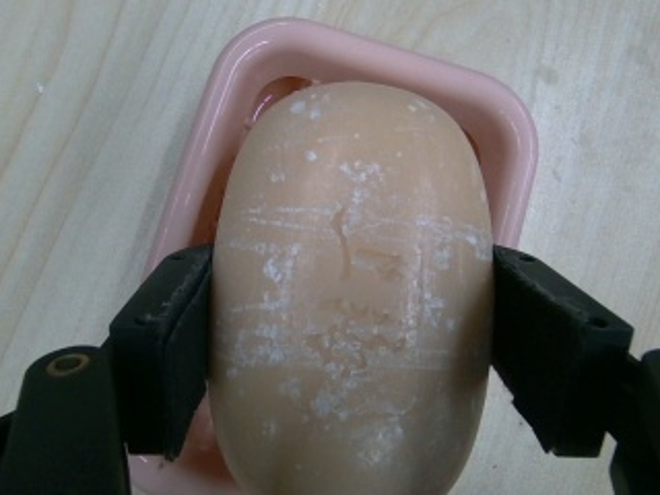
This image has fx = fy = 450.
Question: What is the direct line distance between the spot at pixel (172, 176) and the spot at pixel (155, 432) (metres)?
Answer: 0.091 m

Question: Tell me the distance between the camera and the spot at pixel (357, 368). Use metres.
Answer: 0.074 m

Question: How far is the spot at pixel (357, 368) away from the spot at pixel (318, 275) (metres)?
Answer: 0.017 m

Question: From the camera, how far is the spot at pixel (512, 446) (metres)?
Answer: 0.142 m

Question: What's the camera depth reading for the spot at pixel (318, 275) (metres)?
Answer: 0.076 m

